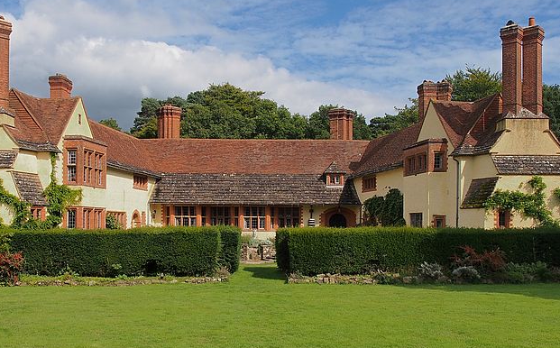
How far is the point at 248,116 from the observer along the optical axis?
2603 inches

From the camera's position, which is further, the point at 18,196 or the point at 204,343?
the point at 18,196

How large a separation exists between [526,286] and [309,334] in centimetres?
1094

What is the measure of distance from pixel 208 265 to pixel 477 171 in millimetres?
12420

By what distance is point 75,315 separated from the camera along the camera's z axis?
42.3ft

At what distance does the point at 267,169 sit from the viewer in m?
39.3

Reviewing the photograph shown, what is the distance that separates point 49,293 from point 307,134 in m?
49.0

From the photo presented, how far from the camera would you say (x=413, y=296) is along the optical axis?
655 inches

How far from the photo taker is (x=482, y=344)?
391 inches

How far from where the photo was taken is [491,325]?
11.7m

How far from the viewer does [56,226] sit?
26.0m

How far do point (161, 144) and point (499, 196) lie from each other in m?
23.0

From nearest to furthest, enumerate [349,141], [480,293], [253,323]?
[253,323], [480,293], [349,141]

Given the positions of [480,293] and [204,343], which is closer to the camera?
[204,343]

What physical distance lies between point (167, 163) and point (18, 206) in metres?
15.3

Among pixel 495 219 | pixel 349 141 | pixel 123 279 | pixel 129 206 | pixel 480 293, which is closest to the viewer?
pixel 480 293

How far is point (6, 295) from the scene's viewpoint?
16.9 m

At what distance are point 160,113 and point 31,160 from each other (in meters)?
19.5

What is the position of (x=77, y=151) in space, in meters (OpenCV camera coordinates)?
(-8.91, -0.97, 27.09)

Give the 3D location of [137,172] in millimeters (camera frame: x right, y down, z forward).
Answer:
(-7673, -73, 33300)

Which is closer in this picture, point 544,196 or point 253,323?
point 253,323

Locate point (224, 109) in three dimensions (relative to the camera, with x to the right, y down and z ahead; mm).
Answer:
(-5495, -6421, 62103)

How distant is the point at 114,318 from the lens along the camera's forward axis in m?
12.5
